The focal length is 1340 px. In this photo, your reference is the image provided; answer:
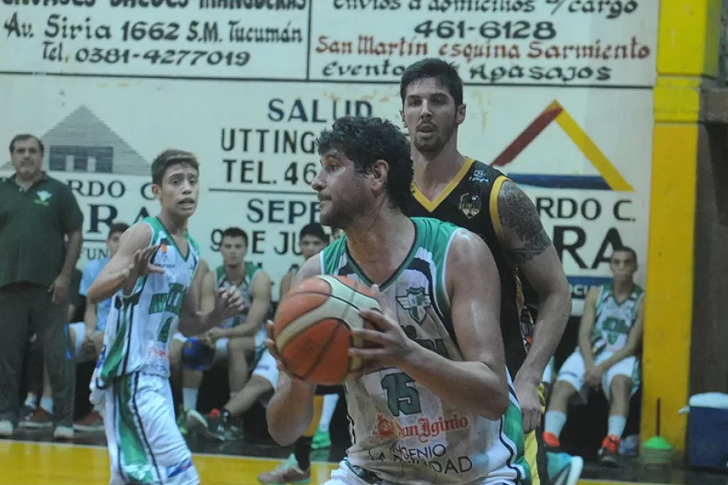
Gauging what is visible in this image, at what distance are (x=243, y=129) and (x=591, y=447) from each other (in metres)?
4.17

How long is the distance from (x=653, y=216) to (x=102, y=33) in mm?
5257

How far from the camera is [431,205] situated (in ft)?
15.2

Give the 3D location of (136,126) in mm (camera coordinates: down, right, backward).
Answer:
(-1057, -2075, -12279)

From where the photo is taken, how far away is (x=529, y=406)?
14.4 ft

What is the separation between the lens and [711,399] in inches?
404

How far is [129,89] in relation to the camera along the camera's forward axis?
40.3ft

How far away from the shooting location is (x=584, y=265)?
1137cm

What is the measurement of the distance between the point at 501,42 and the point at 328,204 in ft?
26.9

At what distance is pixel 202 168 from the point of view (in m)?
12.1

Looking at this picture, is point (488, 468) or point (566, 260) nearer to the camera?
point (488, 468)

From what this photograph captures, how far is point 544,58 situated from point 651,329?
2.51 metres

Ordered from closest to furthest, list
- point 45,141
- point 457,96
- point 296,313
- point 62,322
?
point 296,313 → point 457,96 → point 62,322 → point 45,141

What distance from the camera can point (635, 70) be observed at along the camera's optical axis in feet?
37.2

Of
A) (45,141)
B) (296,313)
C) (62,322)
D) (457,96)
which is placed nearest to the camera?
(296,313)

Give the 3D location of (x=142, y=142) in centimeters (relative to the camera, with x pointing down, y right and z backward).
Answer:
(-91, -203, -1229)

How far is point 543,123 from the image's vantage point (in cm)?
1151

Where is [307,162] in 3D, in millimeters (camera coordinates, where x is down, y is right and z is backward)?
(-717, -500, -11956)

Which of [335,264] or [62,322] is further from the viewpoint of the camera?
[62,322]

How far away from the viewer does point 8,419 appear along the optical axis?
34.4 ft

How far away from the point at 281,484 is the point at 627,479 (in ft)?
8.68

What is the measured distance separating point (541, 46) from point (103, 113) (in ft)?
13.2

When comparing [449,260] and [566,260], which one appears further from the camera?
[566,260]
